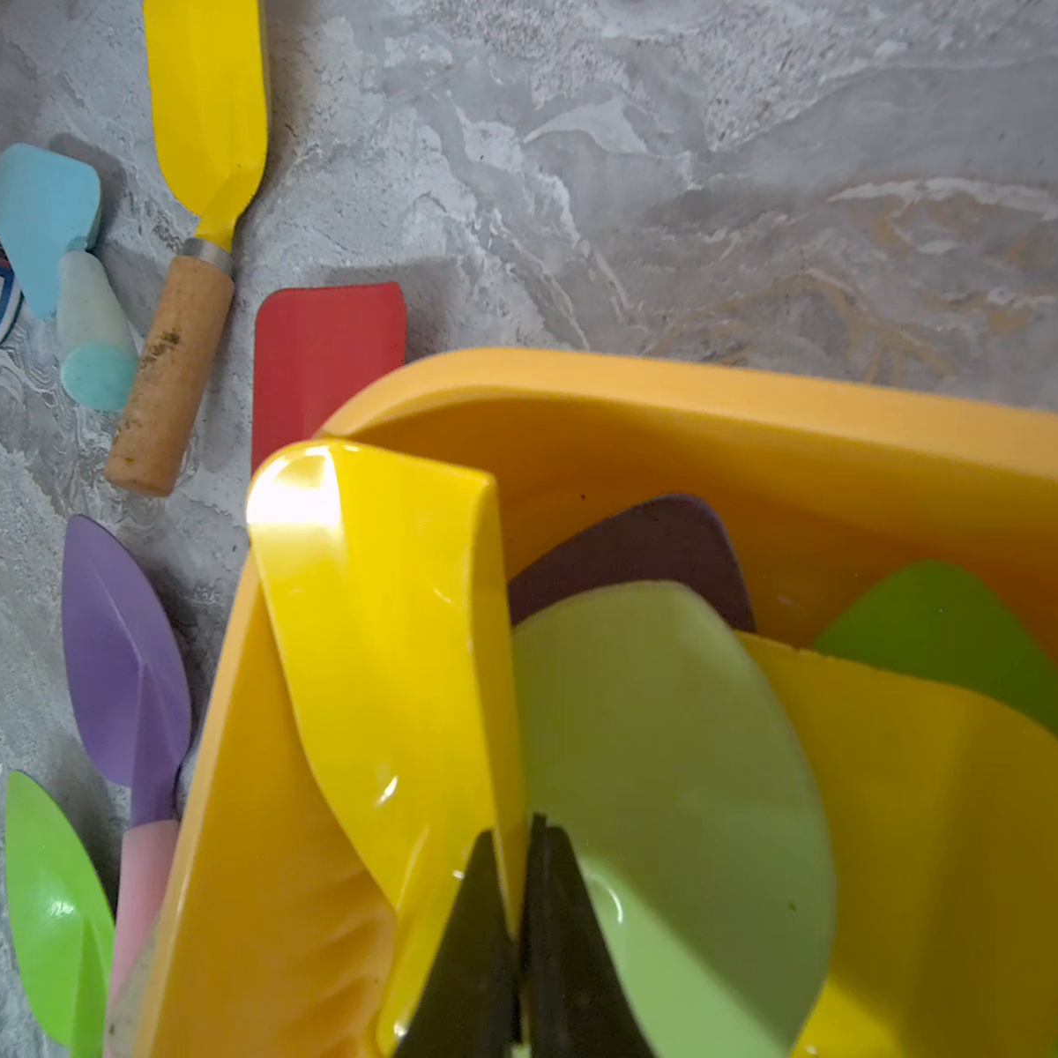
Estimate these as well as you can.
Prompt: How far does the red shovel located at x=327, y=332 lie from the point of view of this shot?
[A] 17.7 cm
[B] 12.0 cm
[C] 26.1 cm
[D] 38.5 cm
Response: [A]

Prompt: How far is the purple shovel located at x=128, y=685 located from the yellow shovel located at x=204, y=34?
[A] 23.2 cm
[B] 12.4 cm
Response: [A]

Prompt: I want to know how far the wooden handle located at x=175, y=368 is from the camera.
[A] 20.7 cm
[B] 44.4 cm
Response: [A]

